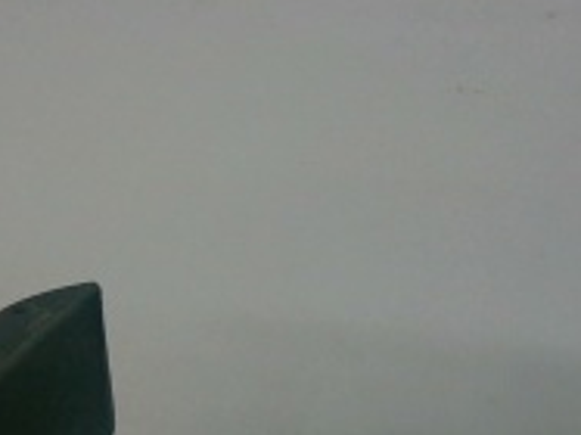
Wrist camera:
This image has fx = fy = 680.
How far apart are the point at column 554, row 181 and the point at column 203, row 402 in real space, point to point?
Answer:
They're about 11.9 cm apart.
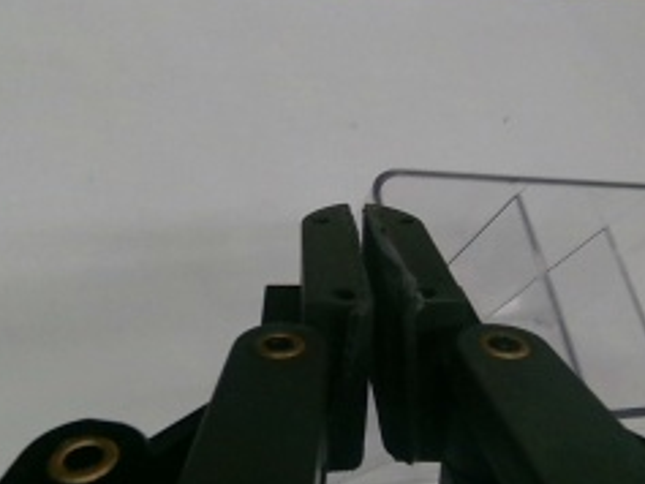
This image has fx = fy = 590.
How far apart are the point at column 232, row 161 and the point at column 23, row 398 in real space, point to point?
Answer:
They're about 12.2 cm apart.
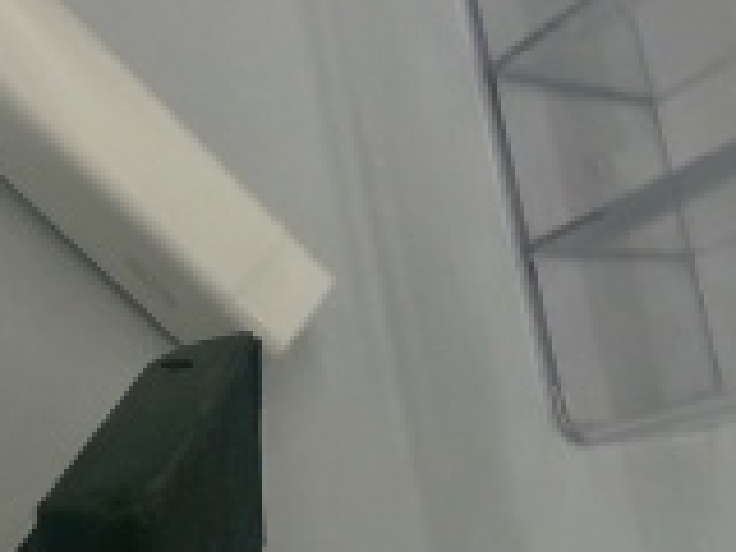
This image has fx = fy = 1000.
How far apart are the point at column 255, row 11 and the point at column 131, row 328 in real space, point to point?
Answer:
They're about 6.9 cm apart.
